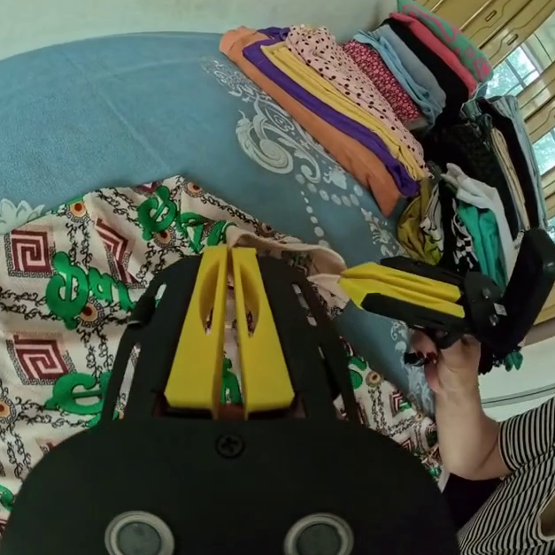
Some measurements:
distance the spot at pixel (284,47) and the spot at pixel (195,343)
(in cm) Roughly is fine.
about 51 cm
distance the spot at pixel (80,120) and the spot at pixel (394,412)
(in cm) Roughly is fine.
about 51 cm
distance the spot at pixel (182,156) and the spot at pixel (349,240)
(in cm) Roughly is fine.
about 25 cm
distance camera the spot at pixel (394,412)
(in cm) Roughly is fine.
about 28 cm
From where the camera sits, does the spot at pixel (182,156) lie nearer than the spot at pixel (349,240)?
yes
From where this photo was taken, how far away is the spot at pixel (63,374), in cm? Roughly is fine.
about 12 cm
